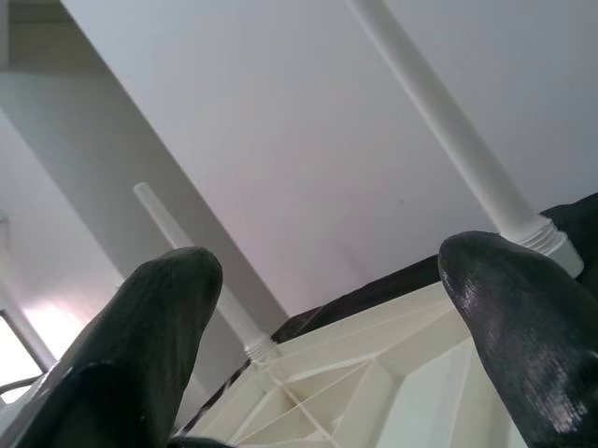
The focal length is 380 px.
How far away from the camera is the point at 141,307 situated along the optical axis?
2.70 inches

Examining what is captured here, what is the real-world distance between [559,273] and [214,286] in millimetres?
75

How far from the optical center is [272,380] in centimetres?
55.8

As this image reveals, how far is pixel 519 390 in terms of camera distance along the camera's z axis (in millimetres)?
70

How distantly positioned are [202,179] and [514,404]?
976 mm

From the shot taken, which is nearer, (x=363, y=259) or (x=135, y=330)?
(x=135, y=330)

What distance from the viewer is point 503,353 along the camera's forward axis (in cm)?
7.3

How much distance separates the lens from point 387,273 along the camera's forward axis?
74.6cm

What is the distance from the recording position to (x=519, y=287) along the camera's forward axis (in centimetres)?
7.0

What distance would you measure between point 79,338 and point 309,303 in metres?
0.858

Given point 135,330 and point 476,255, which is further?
point 476,255

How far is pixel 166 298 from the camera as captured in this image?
0.074 metres

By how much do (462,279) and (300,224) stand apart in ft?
2.474

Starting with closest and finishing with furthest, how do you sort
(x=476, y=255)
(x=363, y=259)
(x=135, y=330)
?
(x=135, y=330), (x=476, y=255), (x=363, y=259)

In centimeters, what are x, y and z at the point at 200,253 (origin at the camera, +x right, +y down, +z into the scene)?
(-2.5, 0.9, 9.4)

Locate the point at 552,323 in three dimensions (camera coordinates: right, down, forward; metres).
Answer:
(0.042, 0.018, 0.062)

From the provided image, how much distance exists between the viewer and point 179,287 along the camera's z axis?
79 mm

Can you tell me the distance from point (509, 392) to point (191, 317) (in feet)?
0.215

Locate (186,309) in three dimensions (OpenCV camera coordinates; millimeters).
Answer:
(-24, 19, 79)

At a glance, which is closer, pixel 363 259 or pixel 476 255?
pixel 476 255

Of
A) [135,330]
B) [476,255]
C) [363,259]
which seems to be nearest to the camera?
[135,330]

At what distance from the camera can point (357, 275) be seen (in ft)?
2.604

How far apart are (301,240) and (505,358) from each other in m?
0.784
